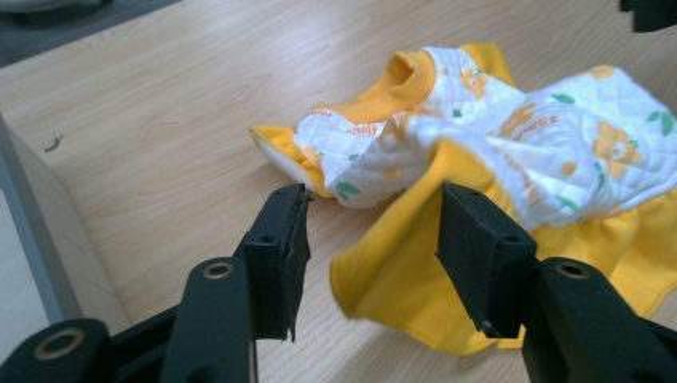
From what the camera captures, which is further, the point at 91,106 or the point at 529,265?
the point at 91,106

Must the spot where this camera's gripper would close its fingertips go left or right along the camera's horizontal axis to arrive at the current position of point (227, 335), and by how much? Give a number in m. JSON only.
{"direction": "left", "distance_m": 0.027}

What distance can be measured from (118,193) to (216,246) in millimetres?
95

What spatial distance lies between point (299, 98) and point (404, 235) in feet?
0.760

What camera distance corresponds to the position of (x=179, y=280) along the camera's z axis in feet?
0.732

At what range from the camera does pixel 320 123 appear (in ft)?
0.852

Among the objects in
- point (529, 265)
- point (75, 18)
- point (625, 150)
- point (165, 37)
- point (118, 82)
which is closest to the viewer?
point (529, 265)

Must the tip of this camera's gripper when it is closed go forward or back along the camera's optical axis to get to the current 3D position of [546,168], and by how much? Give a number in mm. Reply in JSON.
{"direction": "forward", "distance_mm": 47}

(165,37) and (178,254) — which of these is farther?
(165,37)

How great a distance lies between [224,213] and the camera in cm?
25.0

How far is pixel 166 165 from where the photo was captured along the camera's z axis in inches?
10.89

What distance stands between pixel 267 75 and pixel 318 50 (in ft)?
0.205

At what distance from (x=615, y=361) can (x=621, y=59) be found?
1.342 ft

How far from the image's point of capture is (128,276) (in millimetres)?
225

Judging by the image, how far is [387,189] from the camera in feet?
0.657

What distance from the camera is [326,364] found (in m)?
0.195

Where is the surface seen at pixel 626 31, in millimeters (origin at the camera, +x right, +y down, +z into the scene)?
(306, -171, 366)

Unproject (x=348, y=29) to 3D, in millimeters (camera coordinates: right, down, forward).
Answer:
(11, -177, 377)

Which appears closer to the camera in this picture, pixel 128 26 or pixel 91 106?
pixel 91 106

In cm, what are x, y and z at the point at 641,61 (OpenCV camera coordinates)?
(29.7, -12.8, 33.8)

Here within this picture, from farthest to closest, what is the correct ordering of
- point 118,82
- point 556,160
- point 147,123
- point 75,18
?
point 75,18, point 118,82, point 147,123, point 556,160

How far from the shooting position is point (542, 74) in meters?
0.330

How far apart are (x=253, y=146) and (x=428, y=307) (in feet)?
0.625

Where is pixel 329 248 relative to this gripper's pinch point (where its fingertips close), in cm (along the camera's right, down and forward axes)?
(-1.6, 3.0, 12.0)

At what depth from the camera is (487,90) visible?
10.88 inches

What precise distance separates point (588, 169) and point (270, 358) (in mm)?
192

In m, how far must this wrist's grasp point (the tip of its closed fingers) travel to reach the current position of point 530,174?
0.092
